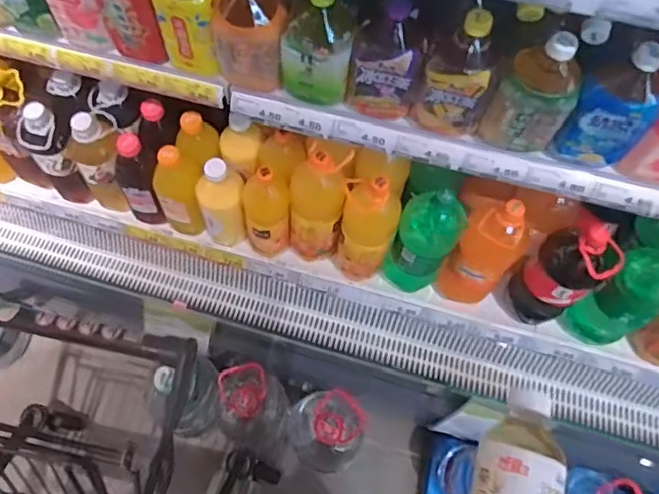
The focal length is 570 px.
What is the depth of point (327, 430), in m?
1.160
